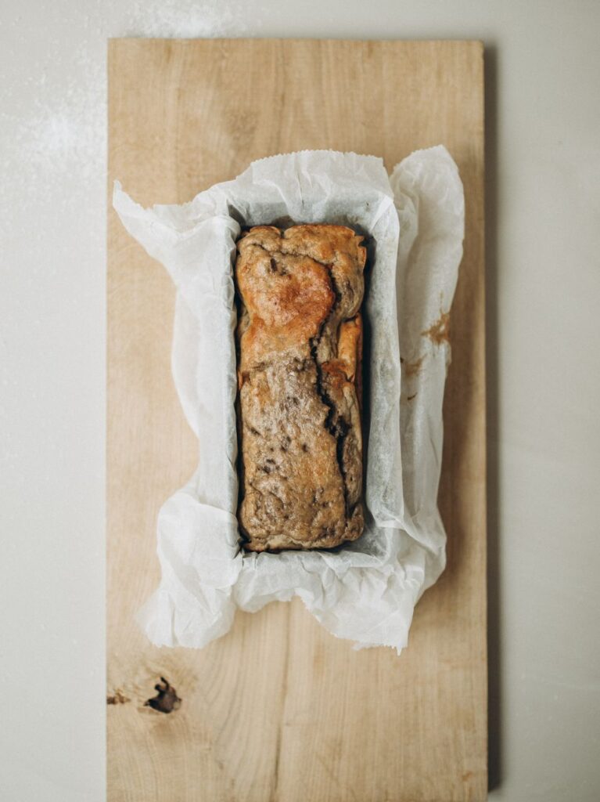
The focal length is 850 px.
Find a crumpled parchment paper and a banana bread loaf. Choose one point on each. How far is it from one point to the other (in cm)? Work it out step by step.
Crumpled parchment paper: at (397, 395), depth ≈ 64.0 cm
Banana bread loaf: at (300, 386), depth ≈ 60.7 cm
Difference across the image ≈ 7.3 cm
Depth difference = 64.0 - 60.7 = 3.3 cm
Distance = √(difference across the image² + depth difference²) = √(7.3² + 3.3²) = 8.0 cm
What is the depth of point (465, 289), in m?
0.719
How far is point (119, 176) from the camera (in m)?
0.706
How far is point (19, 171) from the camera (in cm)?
74.9
